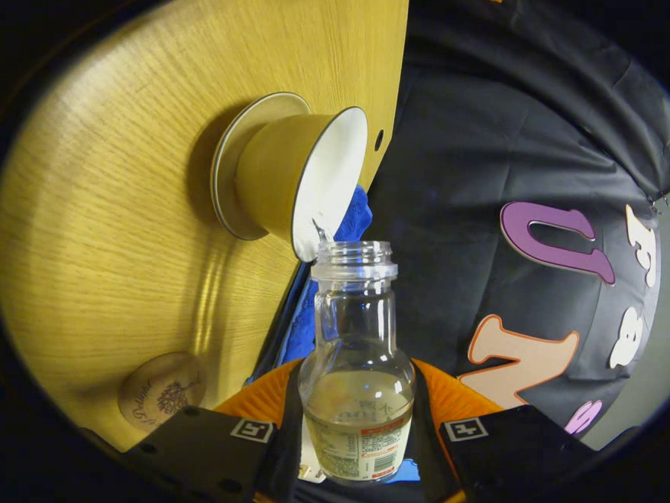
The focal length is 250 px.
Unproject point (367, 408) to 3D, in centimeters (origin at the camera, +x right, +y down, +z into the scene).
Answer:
(1.3, 8.4, 9.2)

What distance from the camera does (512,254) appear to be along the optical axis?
1.586 ft

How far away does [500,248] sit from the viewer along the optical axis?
0.50 m

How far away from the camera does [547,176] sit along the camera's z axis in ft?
1.62

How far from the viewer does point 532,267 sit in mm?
460

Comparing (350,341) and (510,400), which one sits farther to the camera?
(510,400)

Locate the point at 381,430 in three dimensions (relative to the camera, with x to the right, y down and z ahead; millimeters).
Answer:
(19, 98, 86)

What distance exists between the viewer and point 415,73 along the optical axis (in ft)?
1.85

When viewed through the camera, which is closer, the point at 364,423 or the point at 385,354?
the point at 364,423

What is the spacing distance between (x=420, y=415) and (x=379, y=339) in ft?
0.16

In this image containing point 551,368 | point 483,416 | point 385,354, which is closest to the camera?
point 483,416

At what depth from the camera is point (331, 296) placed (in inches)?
4.46

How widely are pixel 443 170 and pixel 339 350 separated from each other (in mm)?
597

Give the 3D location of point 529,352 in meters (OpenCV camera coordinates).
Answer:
(0.462, 0.281, 0.402)

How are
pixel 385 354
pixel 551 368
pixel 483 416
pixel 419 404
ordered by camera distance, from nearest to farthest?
pixel 483 416
pixel 419 404
pixel 385 354
pixel 551 368

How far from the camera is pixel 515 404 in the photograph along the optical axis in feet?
1.19

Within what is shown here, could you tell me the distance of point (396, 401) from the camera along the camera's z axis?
0.308 ft

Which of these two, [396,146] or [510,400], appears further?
[396,146]

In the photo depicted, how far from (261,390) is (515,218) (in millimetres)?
642

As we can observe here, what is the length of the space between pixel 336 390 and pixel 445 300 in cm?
48.8

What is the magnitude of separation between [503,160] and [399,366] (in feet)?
2.32

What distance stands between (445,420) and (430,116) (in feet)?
2.50

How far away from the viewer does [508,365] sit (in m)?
0.41
